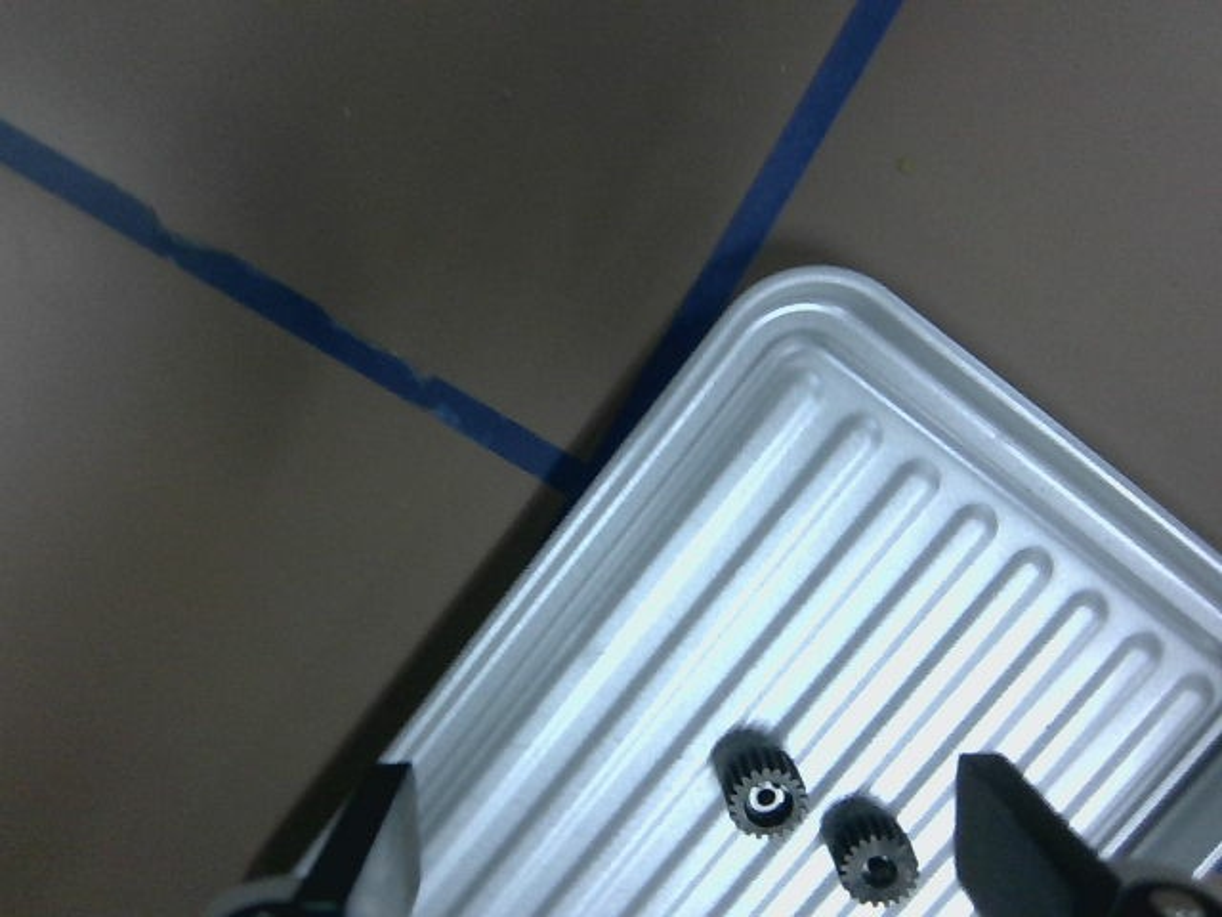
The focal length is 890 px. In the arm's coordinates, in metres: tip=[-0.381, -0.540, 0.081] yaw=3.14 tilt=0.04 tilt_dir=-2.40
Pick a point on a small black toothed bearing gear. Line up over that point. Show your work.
Small black toothed bearing gear: at (867, 841)
Going straight down, the gripper lands at: (651, 641)
Error right in the picture ~ 0.058 m
Error up in the picture ~ -0.056 m
Picture right, in the arm's axes = (cos(yaw), sin(yaw)) = (cos(3.14), sin(3.14)) = (-1.000, 0.002)
Picture up, in the arm's axes = (-sin(yaw), cos(yaw)) = (-0.002, -1.000)
Move = error right * picture right + error up * picture up = 0.058 * (-1.000, 0.002) + (-0.056) * (-0.002, -1.000) = (-0.058, 0.056) m
New position = tip + move = (-0.381, -0.540) + (-0.058, 0.056) = (-0.439, -0.484) m
Length of the move = sqrt((-0.058)**2 + 0.056**2) = 0.081 m
Lined up before the move (within 0.02 m)? 0.081 >= 0.02, so no
